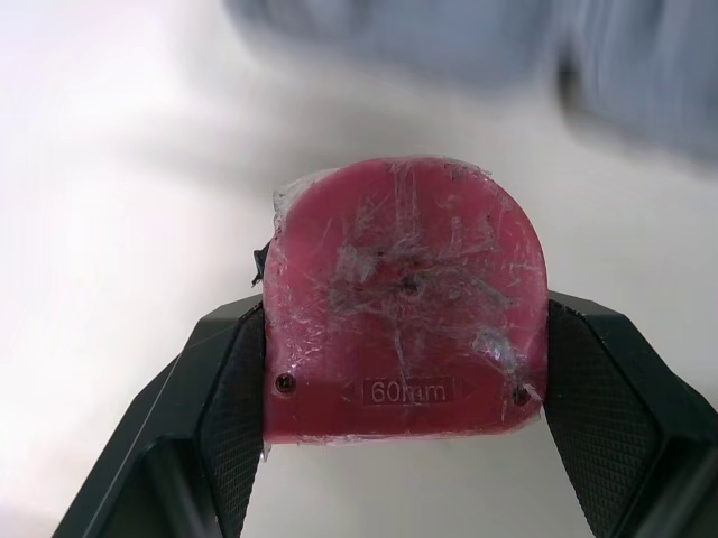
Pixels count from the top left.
camera-to-point [377, 223] distance	8 cm
point [540, 49] or point [517, 212] farther away	point [540, 49]
far object point [499, 214] vs point [610, 85]	point [610, 85]
camera range to point [287, 340]	8 cm
